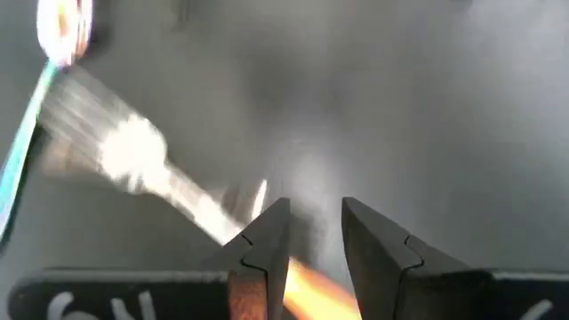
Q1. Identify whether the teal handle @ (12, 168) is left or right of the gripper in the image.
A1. My answer: left.

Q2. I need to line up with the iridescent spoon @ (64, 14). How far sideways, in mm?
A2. For the iridescent spoon @ (64, 14): 142 millimeters to the left.

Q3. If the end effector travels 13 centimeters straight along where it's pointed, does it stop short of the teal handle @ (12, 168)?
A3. no

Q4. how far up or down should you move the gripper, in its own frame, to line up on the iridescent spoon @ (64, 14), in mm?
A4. The TCP, moving up or down in gripper coordinates to center on the iridescent spoon @ (64, 14), needs to go 77 millimeters up.

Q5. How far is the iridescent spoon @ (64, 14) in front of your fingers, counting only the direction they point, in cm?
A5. Roughly 8.9 centimeters.

